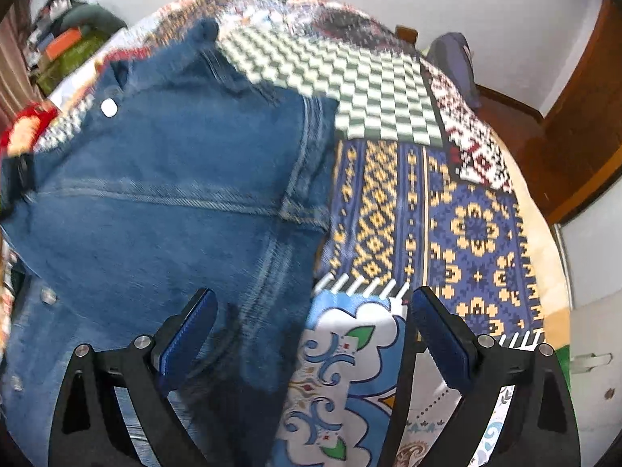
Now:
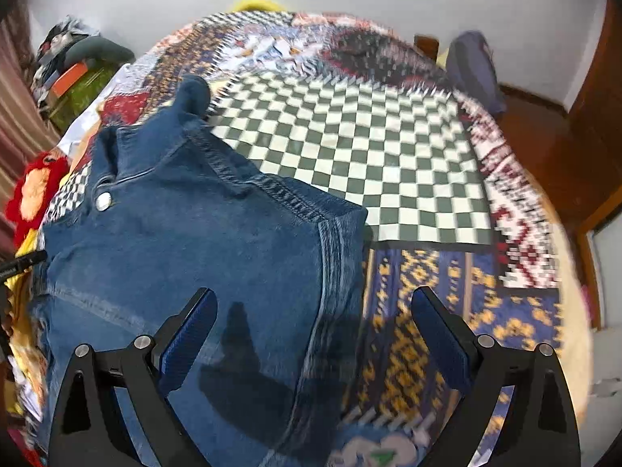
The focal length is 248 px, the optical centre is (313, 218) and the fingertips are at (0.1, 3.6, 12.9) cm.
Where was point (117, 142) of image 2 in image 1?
[127, 67]
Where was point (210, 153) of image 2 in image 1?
[215, 66]
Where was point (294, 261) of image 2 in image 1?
[280, 122]
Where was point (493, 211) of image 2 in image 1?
[447, 128]
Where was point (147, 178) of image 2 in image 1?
[155, 86]
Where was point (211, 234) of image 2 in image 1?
[208, 120]
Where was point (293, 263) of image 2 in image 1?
[279, 123]
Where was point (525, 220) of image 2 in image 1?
[476, 140]
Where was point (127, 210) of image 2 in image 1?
[131, 113]
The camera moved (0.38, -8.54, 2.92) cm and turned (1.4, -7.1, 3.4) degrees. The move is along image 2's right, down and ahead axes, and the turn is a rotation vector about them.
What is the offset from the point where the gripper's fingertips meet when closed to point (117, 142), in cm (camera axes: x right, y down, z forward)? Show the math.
In image 1: (127, 67)
Lens distortion: too large to triangulate
Estimated depth: about 20.7 cm
Right of the camera: about -22.5 cm
Down from the camera: about -8.6 cm
From the fingertips = (right, down, depth) - fingertips = (-22.5, -8.6, 20.7) - (0.1, 3.6, 12.9) = (-22.6, -12.2, 7.8) cm
Between the fingers? no
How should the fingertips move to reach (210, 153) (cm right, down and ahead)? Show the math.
In image 1: (215, 66)
Lens distortion: too large to triangulate
Estimated depth: about 17.9 cm
Right of the camera: about -8.2 cm
Down from the camera: about -5.1 cm
From the fingertips = (right, down, depth) - fingertips = (-8.2, -5.1, 17.9) - (0.1, 3.6, 12.9) = (-8.3, -8.7, 5.0) cm
Between the fingers? no
